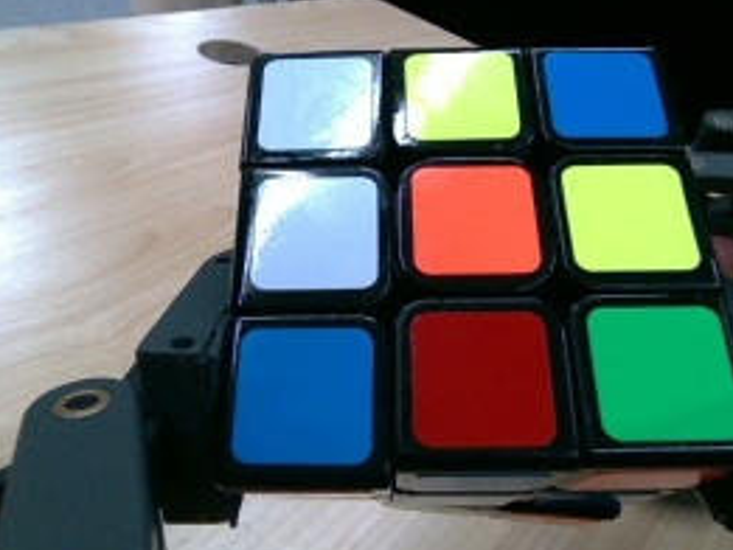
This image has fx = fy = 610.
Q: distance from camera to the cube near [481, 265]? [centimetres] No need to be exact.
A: About 8 cm
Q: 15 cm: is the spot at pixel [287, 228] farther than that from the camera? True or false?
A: False
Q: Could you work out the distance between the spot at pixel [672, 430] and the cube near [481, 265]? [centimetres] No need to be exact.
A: About 3 cm
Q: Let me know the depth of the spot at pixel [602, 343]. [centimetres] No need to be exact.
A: About 7 cm
